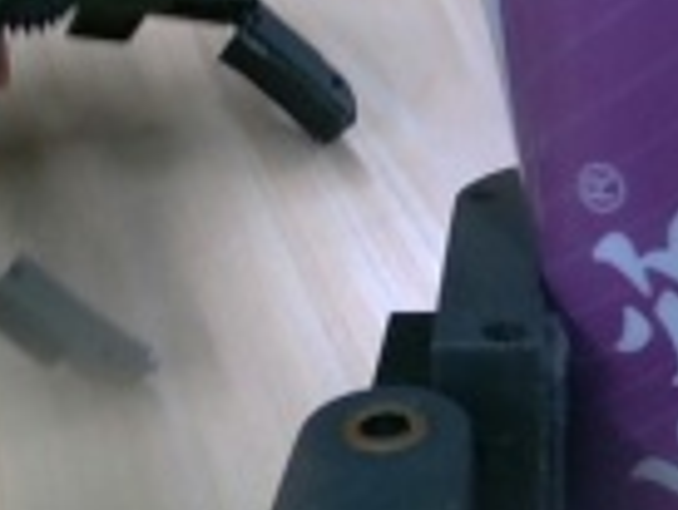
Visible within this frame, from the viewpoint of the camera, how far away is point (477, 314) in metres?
0.078

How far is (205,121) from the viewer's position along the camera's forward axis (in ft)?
1.094

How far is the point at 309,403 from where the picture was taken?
0.262m

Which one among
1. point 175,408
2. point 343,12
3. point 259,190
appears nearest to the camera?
point 175,408

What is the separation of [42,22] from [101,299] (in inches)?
2.88

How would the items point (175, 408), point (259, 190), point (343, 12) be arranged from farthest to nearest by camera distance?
point (343, 12)
point (259, 190)
point (175, 408)

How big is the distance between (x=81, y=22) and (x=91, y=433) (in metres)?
0.104

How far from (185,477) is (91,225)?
9.1cm

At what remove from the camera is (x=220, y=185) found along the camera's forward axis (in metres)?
0.315

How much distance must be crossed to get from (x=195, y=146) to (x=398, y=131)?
6.1 centimetres

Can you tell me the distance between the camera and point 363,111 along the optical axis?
0.320 meters

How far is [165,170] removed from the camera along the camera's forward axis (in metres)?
0.325

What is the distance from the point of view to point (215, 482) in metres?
0.257

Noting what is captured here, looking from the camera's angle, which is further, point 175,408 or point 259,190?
point 259,190

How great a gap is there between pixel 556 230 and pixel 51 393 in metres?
0.224

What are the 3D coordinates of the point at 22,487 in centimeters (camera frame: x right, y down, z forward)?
(-7.1, 5.3, 26.9)

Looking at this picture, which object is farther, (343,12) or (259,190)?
(343,12)

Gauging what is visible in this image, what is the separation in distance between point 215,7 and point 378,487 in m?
0.242

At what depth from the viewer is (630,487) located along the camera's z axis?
0.083 meters

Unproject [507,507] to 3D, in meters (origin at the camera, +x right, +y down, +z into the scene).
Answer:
(0.012, 0.018, 0.077)

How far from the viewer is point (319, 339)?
0.273m

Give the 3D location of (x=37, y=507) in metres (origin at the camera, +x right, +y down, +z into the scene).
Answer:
(-0.067, 0.057, 0.265)
